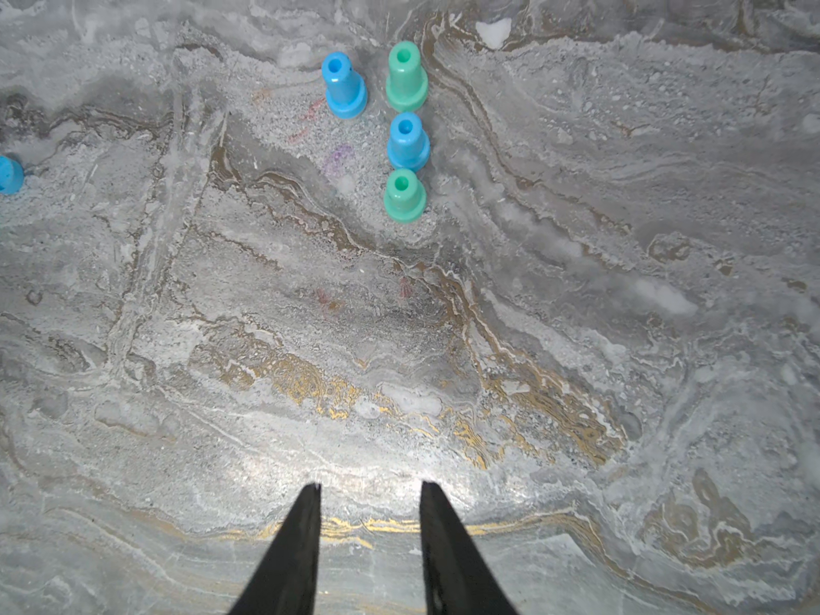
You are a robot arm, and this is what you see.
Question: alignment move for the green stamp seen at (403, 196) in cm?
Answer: Right 1.4 centimetres and up 5.2 centimetres

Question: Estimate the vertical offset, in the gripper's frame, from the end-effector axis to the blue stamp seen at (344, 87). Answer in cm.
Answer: Up 10.3 centimetres

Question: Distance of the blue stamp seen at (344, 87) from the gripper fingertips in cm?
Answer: 20.2 centimetres

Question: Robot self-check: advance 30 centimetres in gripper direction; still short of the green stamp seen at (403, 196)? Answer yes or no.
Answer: No

